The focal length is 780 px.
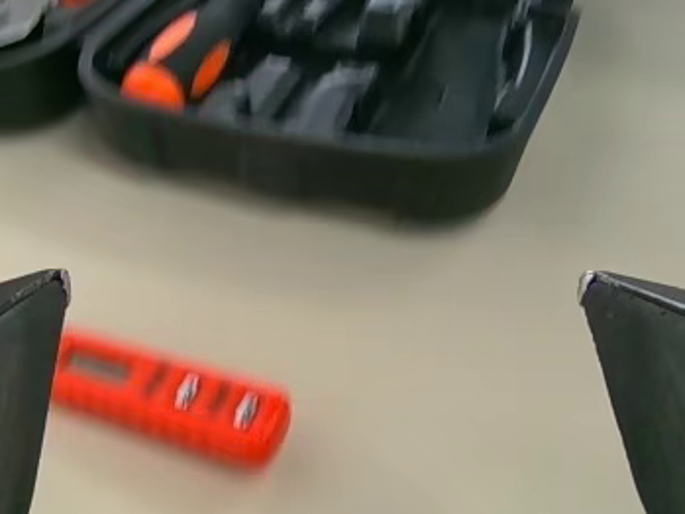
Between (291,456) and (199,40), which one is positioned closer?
(291,456)

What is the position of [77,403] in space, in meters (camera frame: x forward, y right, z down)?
(0.170, -0.060, 0.033)

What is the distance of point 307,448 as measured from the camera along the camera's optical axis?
171mm

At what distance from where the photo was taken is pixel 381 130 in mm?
241

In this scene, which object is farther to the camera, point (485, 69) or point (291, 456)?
point (485, 69)

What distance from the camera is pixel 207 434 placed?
16.2 centimetres

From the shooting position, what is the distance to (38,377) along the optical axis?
0.290 feet

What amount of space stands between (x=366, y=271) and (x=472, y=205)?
0.036 m

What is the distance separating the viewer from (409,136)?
9.42 inches

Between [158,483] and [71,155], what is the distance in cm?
12.8

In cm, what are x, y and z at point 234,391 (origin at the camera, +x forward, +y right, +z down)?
(16.8, -2.4, 2.9)

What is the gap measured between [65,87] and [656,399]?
0.214 meters

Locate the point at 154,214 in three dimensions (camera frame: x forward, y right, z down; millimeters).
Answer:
(228, -56, -13)

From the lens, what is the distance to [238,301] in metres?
0.203

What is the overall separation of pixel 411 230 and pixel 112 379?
96 mm

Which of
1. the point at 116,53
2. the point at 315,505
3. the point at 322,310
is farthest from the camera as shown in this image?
the point at 116,53

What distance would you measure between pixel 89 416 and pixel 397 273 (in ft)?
0.292

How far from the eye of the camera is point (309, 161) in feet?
0.684

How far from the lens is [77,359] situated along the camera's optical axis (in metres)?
0.177

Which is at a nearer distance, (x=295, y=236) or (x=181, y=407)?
(x=181, y=407)

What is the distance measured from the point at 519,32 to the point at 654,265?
9.1 cm

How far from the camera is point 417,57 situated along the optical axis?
27.2 centimetres

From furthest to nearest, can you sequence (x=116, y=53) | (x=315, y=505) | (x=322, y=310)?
(x=116, y=53) → (x=322, y=310) → (x=315, y=505)
